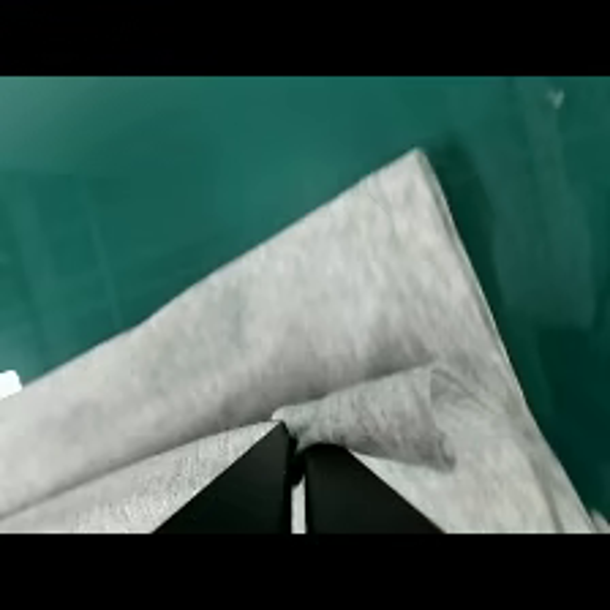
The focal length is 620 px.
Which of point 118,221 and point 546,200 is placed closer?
point 546,200

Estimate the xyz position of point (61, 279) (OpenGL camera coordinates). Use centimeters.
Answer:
(-9.4, 2.8, -28.8)

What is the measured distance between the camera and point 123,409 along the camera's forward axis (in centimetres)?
25.6

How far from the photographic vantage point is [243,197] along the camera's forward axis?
240mm

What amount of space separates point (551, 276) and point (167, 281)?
0.146 meters

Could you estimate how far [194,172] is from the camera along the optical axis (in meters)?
0.248

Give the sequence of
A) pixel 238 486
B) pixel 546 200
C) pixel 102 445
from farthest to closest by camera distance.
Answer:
1. pixel 102 445
2. pixel 546 200
3. pixel 238 486

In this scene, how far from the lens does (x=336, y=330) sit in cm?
21.3

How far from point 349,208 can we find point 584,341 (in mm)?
84

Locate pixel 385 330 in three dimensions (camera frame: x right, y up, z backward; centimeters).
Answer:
(4.0, 0.3, -20.6)

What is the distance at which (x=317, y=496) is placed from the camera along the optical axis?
12.3 cm

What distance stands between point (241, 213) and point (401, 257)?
0.070 m

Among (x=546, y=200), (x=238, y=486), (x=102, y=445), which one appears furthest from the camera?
(x=102, y=445)

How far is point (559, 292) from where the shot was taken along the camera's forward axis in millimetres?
194

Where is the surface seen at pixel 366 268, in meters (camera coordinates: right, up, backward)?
(0.034, 0.023, -0.206)

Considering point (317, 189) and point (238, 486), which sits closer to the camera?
point (238, 486)

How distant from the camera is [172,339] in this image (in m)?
0.242

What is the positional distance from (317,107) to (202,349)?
0.097 metres

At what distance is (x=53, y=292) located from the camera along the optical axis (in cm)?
29.2

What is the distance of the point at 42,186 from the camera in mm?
286

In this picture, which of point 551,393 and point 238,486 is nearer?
point 238,486

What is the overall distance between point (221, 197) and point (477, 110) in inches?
3.84

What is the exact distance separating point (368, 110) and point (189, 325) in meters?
0.100
